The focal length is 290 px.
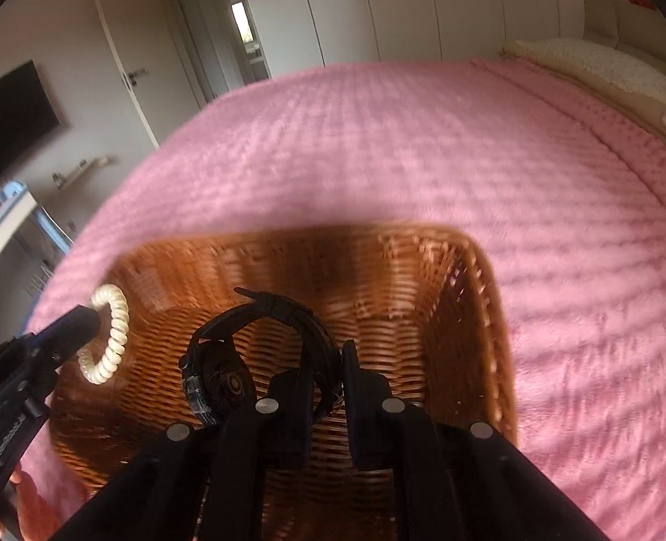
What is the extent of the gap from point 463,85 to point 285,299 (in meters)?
0.76

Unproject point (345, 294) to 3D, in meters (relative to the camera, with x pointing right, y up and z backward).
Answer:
(0.008, -0.016, -0.192)

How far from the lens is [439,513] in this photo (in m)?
0.04

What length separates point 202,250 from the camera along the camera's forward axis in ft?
0.65

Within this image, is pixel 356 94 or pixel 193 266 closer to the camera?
pixel 193 266

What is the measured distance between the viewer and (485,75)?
0.67 m

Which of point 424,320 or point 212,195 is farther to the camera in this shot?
point 212,195

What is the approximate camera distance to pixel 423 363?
16.3cm

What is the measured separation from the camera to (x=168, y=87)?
1.75 m

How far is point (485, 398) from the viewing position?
0.318ft

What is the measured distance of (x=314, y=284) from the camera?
0.636 feet

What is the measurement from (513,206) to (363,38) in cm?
175.2

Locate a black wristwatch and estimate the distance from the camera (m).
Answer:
[223,375], 0.115 m

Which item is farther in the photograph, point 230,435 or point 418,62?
point 418,62

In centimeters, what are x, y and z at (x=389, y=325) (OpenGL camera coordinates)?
(3.7, -3.6, -18.5)

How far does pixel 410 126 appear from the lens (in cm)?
40.0

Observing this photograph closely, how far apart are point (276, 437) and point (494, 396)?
0.09 m

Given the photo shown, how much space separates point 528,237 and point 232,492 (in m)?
0.28
